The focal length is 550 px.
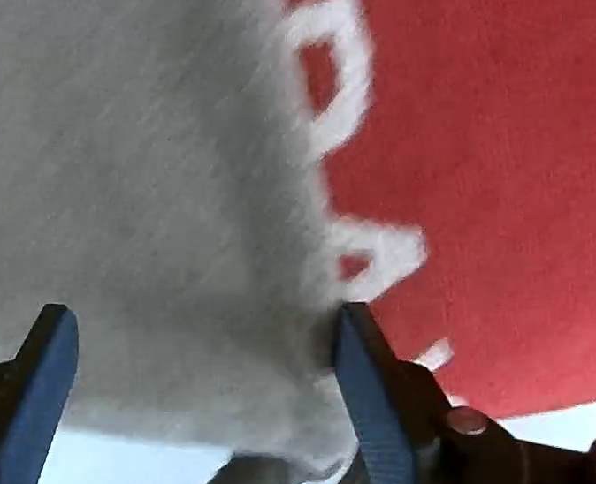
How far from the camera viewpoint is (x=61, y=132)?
13.7 centimetres

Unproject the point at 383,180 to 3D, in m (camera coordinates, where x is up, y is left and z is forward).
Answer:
(0.013, -0.018, 0.115)

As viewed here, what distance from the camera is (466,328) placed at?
0.12 metres

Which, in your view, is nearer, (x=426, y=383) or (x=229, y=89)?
(x=426, y=383)

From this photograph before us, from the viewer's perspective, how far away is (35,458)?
3.22 inches

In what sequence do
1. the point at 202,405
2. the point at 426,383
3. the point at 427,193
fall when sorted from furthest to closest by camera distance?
the point at 202,405 > the point at 427,193 > the point at 426,383

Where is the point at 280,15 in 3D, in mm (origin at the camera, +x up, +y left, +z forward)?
(50, 3, 113)

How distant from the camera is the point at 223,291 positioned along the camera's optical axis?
0.431 feet

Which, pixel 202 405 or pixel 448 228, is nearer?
pixel 448 228

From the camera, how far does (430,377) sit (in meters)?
0.09

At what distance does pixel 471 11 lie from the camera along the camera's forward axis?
10.2 centimetres

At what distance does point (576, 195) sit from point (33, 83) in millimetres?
143

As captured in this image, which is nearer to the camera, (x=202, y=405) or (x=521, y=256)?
(x=521, y=256)

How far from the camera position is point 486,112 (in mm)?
106

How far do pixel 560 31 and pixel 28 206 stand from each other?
147 mm

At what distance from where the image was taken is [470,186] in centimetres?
11.1

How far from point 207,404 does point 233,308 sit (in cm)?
3.1

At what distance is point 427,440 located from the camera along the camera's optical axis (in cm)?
7.9

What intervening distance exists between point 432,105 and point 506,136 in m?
0.02

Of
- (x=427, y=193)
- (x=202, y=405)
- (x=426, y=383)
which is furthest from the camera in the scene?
(x=202, y=405)

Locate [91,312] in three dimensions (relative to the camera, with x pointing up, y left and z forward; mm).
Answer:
(-21, 58, 147)

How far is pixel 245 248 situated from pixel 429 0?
0.07 meters
